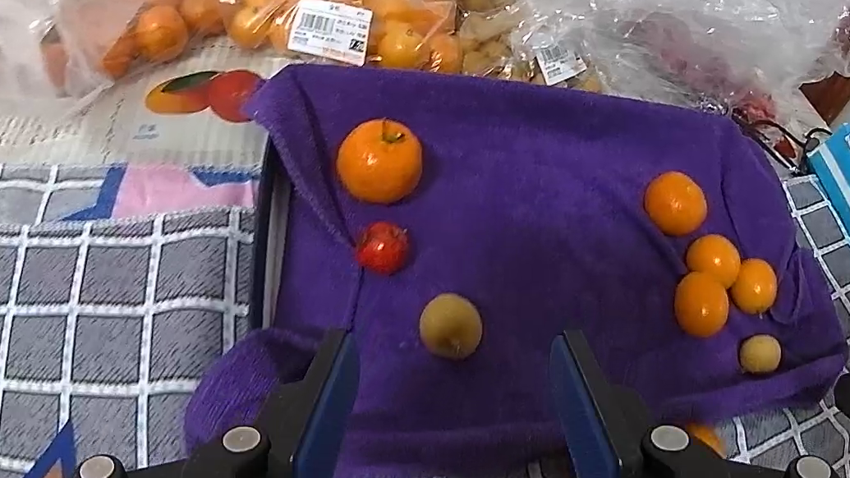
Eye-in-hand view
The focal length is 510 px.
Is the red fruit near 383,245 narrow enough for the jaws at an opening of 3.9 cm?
yes

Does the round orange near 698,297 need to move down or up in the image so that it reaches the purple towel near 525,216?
up

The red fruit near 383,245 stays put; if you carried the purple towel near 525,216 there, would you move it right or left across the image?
left

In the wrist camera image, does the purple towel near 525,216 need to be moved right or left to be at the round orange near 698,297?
right

